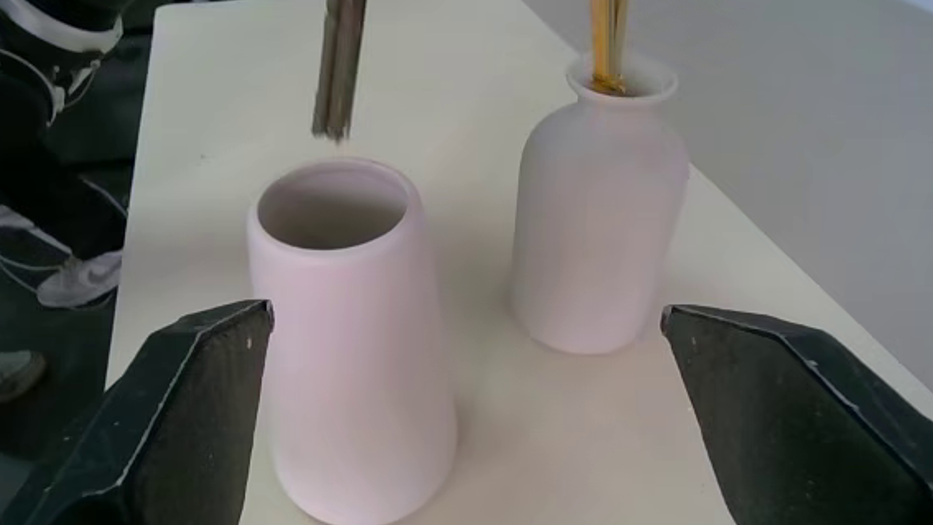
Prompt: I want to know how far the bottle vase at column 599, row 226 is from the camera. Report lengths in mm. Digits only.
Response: 284

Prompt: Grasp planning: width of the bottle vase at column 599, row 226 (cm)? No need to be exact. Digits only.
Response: 8

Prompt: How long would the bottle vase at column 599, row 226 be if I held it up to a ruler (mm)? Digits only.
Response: 145

